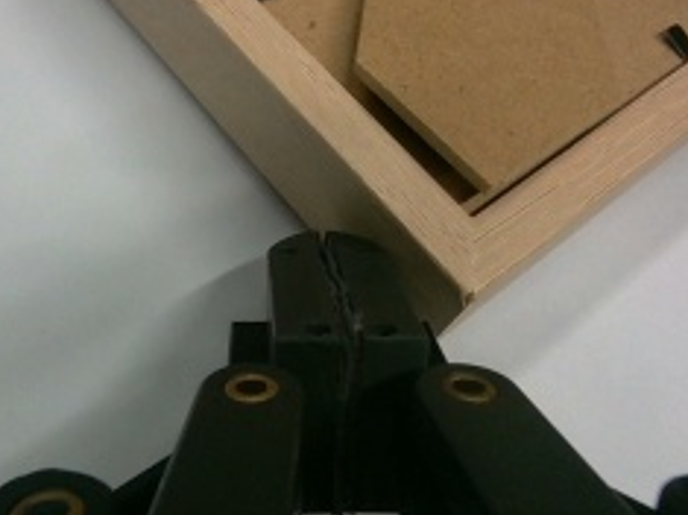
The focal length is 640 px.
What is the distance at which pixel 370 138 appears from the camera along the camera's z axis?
0.282 ft

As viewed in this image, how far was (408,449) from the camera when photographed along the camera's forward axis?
7.0 centimetres

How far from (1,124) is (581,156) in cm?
10.5

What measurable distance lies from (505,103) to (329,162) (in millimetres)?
28

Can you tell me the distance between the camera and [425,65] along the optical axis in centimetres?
9.6

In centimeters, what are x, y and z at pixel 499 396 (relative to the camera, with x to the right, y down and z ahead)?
(1.6, 1.4, 6.8)

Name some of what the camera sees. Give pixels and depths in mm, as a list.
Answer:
- fold-out stand [548,33]: 105 mm

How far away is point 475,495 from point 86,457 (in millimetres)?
67

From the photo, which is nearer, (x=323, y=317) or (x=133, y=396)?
(x=323, y=317)

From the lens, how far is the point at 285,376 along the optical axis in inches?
2.60

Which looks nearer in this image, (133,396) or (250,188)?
(133,396)

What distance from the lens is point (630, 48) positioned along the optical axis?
108mm

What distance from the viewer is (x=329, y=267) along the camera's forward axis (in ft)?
0.27

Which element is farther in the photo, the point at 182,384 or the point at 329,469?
the point at 182,384

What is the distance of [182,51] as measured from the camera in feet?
0.35

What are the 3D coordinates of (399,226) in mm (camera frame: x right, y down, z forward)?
(7, -4, 83)

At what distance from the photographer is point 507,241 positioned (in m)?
0.09

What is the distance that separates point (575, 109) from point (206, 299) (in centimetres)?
6.7
